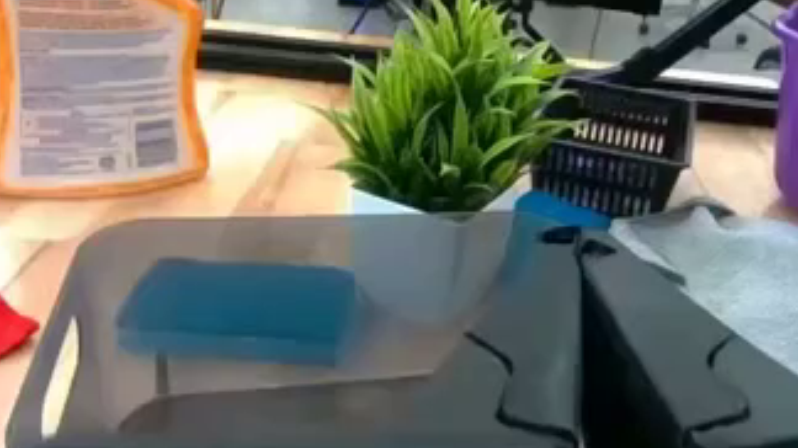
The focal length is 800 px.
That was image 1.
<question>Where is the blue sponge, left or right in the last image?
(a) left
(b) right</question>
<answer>(a) left</answer>
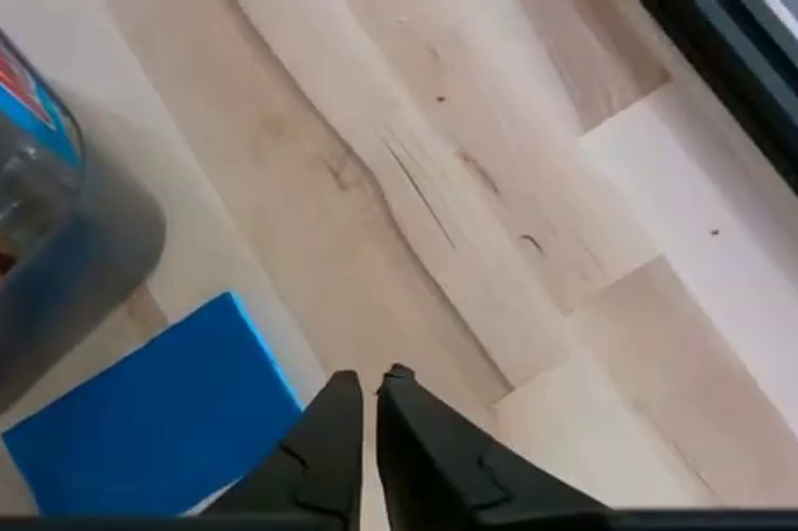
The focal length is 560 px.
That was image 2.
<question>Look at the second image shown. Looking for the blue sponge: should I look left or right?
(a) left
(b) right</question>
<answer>(a) left</answer>
